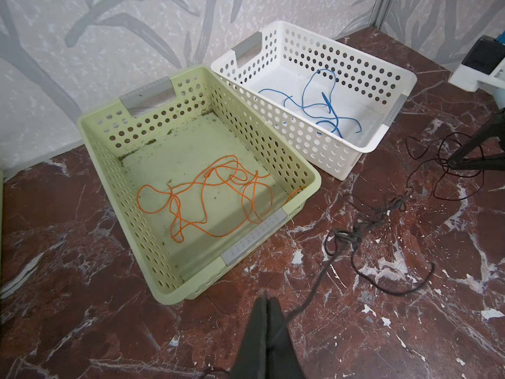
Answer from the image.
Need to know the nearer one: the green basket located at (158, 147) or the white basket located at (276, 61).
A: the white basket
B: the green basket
B
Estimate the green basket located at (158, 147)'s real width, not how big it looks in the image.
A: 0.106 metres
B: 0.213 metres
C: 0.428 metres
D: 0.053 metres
B
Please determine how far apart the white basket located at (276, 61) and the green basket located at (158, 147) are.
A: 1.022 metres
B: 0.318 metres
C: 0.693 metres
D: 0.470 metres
B
